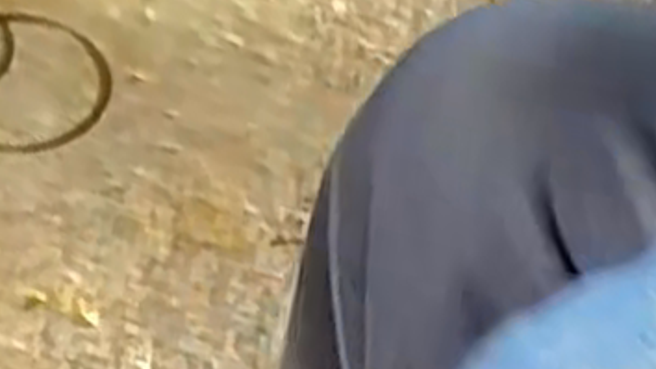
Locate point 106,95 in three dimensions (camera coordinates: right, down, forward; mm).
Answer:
(-170, -68, 1131)

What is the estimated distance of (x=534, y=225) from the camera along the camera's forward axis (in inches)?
14.89

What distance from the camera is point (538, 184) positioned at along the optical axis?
37.8 centimetres

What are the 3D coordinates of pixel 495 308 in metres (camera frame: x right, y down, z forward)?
(0.044, 0.033, 0.388)

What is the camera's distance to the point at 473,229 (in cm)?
38.6

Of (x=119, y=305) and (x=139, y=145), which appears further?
(x=139, y=145)

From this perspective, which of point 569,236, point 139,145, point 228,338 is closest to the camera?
point 569,236

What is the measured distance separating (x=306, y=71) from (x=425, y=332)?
778 millimetres

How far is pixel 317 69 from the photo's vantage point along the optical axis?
116.5cm

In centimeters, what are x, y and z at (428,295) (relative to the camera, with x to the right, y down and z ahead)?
(2.7, 3.0, 39.7)

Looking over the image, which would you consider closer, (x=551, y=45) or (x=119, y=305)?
(x=551, y=45)

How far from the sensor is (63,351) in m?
0.965

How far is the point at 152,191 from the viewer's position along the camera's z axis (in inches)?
42.26

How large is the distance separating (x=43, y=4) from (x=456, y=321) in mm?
849

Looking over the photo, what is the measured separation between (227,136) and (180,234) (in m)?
0.102

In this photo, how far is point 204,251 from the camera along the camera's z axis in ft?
3.403

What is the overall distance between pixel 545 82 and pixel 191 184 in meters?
0.705

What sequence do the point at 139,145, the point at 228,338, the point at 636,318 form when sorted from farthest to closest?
the point at 139,145 > the point at 228,338 > the point at 636,318

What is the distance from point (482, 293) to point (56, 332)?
632 millimetres

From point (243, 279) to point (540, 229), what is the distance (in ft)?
2.160

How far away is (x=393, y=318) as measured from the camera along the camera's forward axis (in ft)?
1.319

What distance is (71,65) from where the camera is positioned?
114.9cm

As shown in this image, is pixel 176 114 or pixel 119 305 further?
pixel 176 114
